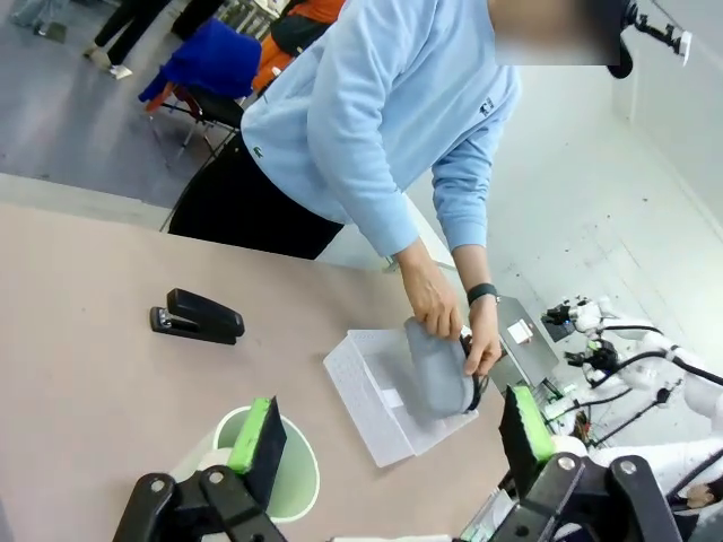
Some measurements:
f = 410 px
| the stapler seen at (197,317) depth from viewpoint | 0.45 m |
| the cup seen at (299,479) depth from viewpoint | 0.29 m |
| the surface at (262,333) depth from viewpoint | 0.58 m |
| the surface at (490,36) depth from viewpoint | 0.59 m |
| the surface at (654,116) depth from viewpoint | 2.38 m |
